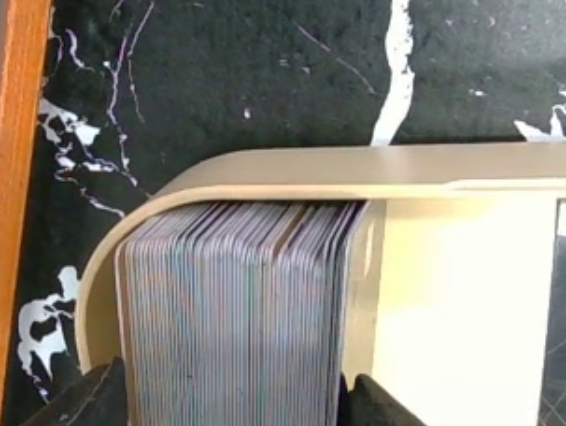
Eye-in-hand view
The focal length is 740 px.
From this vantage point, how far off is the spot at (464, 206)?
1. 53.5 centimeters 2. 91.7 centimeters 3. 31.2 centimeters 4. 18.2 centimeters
4.
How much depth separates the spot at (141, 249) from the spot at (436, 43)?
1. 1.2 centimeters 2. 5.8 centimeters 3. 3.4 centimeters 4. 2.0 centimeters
3.
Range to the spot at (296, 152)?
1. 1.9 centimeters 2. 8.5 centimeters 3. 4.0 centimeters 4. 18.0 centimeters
4.
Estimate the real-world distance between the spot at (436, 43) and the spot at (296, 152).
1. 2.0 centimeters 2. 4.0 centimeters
2.
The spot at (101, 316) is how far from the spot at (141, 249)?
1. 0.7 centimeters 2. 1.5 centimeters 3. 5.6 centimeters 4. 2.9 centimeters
4.
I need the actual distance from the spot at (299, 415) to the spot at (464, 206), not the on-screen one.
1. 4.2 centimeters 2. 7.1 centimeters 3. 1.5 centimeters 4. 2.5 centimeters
2.
